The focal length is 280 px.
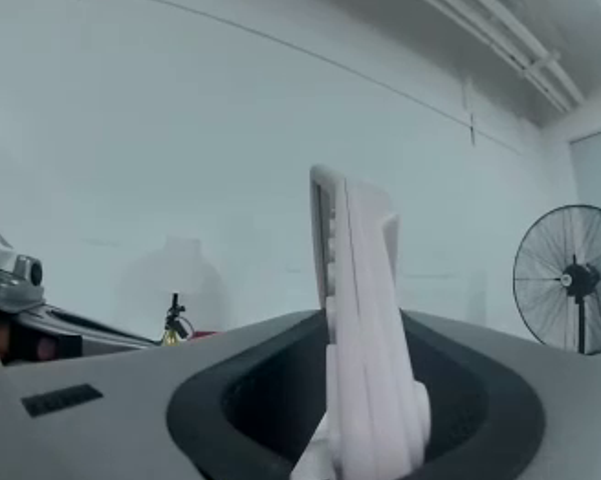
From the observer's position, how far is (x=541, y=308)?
1.14 metres

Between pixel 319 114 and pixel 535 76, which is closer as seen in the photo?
pixel 319 114

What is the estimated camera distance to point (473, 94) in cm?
167.0

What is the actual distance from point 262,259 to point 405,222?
0.74 m

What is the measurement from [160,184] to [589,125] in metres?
3.34

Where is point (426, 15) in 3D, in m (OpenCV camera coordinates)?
(0.931, -1.771, 1.568)

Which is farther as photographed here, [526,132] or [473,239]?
[526,132]

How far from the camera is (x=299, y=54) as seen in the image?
1.21 meters

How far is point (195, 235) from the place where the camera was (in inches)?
42.08

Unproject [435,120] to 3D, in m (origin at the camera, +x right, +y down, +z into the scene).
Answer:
(0.844, -0.750, 1.498)

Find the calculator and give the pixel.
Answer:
(360, 325)

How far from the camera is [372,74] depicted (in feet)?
4.43

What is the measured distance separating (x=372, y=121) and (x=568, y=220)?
1.20 m

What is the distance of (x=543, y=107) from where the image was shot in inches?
77.52

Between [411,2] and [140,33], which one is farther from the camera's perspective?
[411,2]

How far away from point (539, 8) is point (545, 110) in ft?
3.63

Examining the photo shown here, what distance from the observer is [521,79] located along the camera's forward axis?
2.01 meters

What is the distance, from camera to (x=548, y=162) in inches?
77.53
